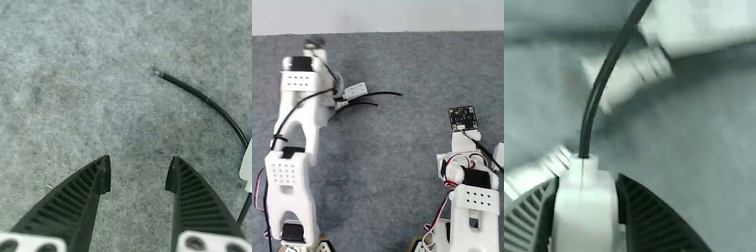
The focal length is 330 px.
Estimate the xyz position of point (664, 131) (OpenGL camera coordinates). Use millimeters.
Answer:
(16, -3, -163)

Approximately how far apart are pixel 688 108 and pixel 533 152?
7.8 cm

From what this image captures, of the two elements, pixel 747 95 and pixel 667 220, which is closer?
pixel 667 220

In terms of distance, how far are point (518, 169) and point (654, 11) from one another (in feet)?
0.325

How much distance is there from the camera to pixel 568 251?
107 mm

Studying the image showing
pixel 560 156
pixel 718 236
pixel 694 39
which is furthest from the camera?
pixel 718 236

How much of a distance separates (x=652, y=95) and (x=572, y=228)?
0.074 m

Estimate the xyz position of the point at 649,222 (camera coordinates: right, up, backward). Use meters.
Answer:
(0.006, -0.029, -0.100)

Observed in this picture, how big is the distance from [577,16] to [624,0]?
21mm

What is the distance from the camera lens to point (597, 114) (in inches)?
6.21

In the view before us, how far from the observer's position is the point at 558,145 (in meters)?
0.161

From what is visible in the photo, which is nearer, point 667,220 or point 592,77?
point 667,220

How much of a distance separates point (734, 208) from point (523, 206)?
12.4 centimetres

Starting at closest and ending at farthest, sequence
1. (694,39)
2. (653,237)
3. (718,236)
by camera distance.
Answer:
(653,237), (694,39), (718,236)

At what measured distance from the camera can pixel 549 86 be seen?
15.1 cm

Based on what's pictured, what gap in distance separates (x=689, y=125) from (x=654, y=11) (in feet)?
0.181

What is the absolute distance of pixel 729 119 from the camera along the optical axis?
16.4 centimetres

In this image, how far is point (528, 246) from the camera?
3.39 inches

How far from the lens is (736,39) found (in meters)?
0.147

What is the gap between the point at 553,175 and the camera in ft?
0.540

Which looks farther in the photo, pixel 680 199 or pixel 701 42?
pixel 680 199

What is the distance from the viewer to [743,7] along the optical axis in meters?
0.141

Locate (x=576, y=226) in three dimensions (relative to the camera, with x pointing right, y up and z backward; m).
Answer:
(-0.018, -0.033, -0.108)
